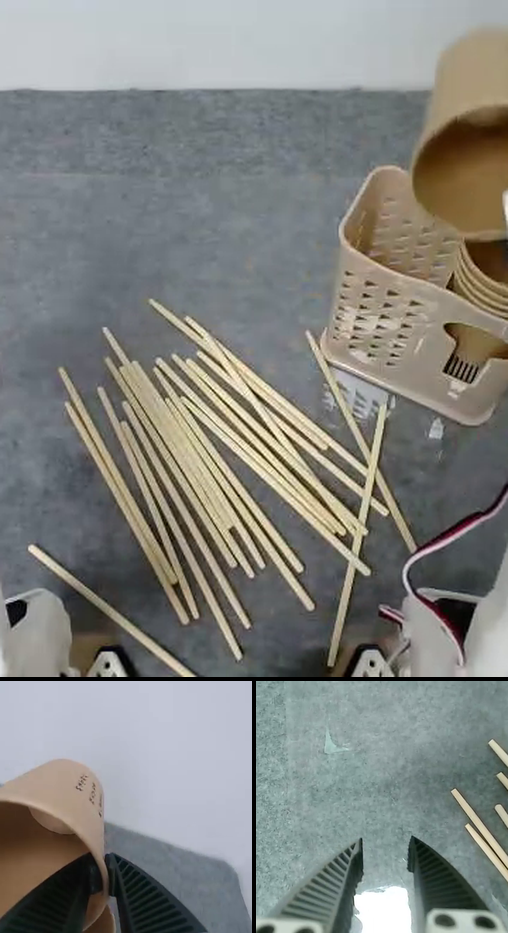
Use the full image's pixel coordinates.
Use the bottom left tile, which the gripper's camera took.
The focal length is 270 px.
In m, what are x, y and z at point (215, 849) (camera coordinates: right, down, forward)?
(0.211, 0.102, 0.641)

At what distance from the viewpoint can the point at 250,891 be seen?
600mm

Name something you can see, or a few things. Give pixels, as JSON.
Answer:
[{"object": "paper cup", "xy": [18, 838]}]

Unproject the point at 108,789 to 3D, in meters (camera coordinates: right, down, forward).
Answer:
(-0.034, -0.034, 0.512)

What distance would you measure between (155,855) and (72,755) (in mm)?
266

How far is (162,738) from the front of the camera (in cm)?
44.1

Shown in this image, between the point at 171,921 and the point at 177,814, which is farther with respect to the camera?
the point at 177,814

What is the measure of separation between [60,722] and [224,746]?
27.0 centimetres

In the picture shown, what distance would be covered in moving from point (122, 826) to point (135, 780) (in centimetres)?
12.5

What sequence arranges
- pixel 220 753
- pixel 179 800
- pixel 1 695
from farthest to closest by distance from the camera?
pixel 179 800 > pixel 220 753 > pixel 1 695

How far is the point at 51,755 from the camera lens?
1.513 ft

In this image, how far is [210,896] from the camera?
22.15 inches

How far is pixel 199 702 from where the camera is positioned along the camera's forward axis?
0.402 m

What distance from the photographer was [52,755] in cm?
46.0

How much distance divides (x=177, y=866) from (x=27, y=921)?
52.1 cm

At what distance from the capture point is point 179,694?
0.393 metres

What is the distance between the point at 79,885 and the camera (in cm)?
10.6

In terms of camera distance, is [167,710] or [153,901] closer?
[153,901]
